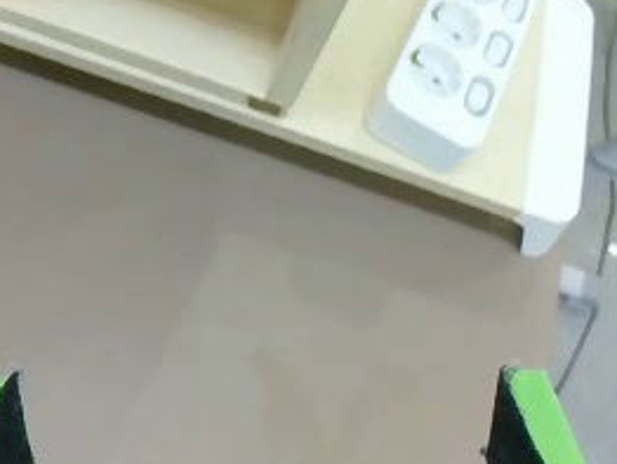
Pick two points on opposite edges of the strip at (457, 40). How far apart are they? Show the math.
True size ≈ 6.9 cm
Endpoints: (416, 21), (512, 66)
Size in pixels = √((512 − 416)² + (66 − 21)²) = 106 px
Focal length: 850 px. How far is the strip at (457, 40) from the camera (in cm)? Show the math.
Depth = focal length × true size / size in pixels = 850 × 6.9 / 106 = 55.3 cm
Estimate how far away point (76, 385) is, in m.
0.490
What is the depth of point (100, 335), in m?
0.505
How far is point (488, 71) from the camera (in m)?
0.525
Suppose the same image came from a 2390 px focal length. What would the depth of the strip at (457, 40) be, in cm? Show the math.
Depth = focal length × true size / size in pixels = 2390 × 6.9 / 106 = 155.6 cm
